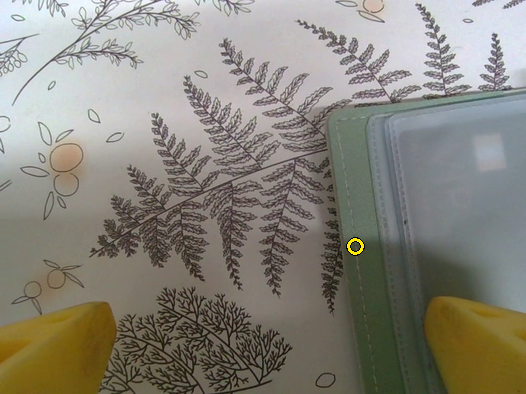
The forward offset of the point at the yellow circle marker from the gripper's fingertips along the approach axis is 0.013 m.
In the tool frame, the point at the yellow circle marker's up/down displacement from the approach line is 0.015 m up.
